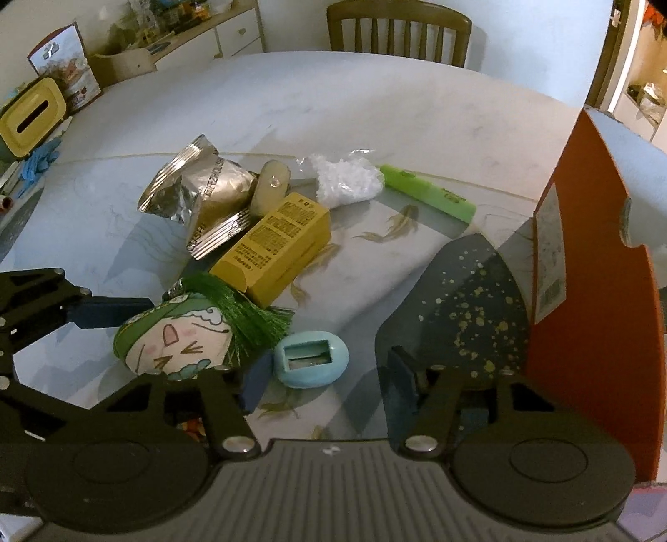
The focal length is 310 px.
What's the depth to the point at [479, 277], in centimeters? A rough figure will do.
19
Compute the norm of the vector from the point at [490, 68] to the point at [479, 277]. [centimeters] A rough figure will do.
107
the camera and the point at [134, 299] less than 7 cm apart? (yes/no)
No
